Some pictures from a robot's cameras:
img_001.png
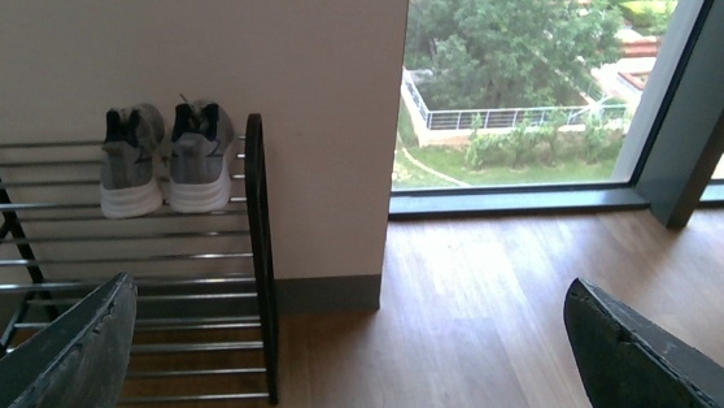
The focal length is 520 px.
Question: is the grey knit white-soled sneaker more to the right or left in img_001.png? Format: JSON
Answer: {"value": "left"}

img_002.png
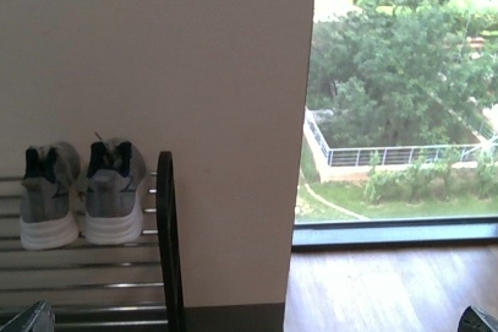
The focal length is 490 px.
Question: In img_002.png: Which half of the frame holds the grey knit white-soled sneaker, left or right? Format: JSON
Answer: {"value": "left"}

